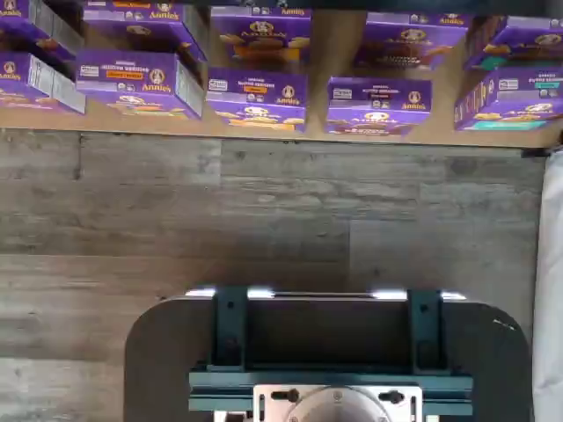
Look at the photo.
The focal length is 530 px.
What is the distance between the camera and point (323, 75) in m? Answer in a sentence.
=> I'd estimate 0.930 metres.
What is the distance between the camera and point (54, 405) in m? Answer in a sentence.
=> I'd estimate 1.013 metres.
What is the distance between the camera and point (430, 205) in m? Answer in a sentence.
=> I'd estimate 0.996 metres.
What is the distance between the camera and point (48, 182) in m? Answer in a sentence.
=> I'd estimate 1.016 metres.
